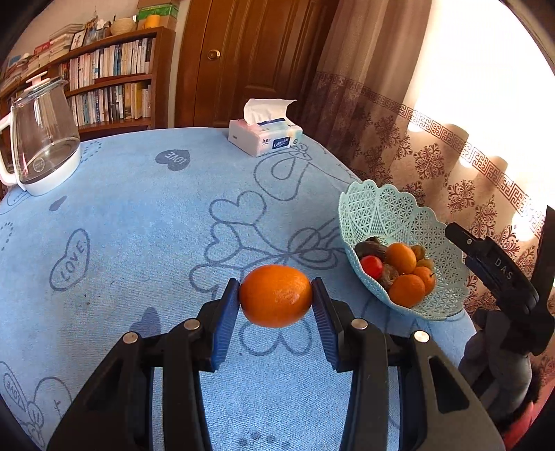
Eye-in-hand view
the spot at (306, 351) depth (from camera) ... 159 mm
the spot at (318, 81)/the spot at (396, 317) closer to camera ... The spot at (396, 317)
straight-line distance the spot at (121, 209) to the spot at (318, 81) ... 1068 mm
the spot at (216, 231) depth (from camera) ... 232 mm
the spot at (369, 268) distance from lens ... 199 mm
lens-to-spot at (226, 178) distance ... 306 mm
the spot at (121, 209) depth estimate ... 218 mm
